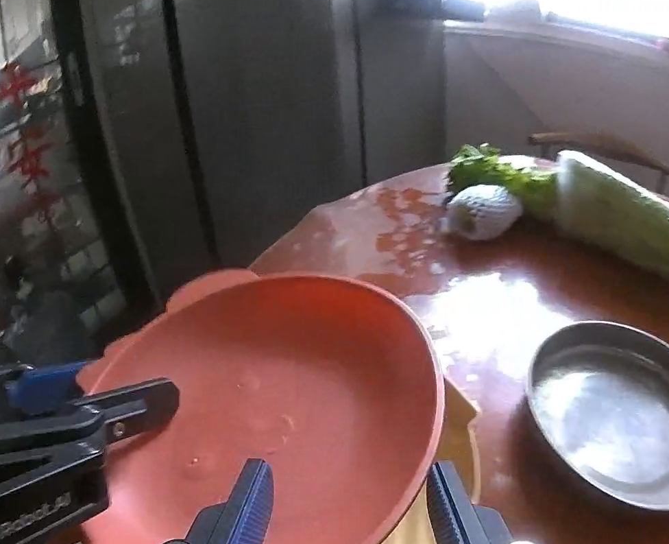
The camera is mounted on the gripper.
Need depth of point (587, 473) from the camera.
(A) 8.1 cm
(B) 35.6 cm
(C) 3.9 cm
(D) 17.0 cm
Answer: (D)
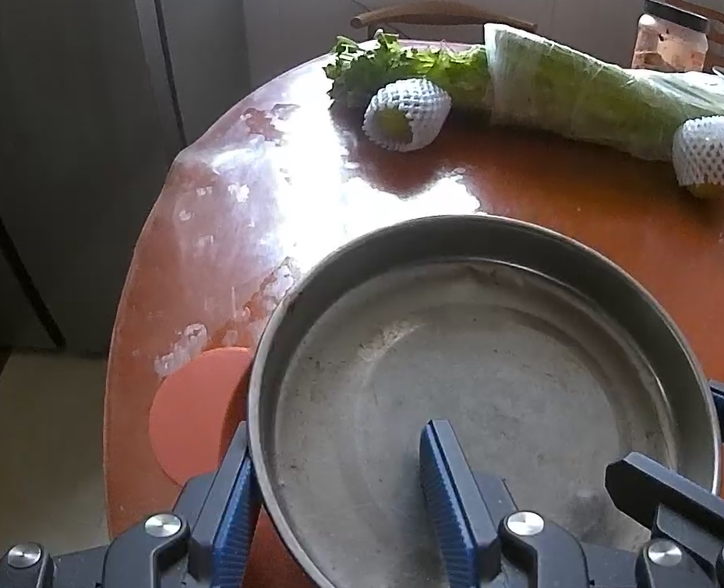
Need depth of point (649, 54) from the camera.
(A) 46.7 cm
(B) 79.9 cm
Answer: (A)
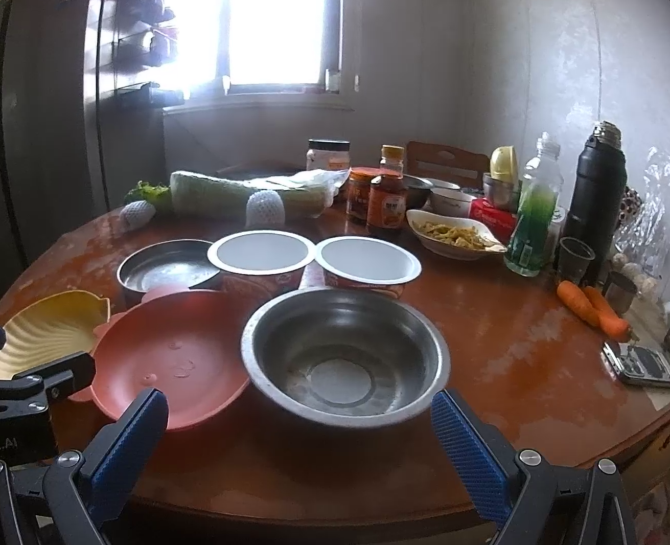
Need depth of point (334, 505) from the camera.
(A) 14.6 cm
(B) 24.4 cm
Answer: (A)
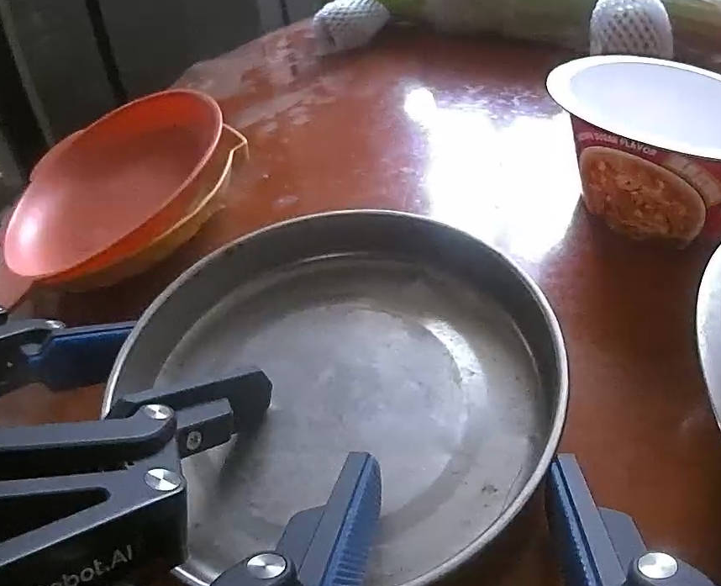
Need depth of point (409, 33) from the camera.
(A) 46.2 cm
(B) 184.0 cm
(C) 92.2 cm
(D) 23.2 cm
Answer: (A)
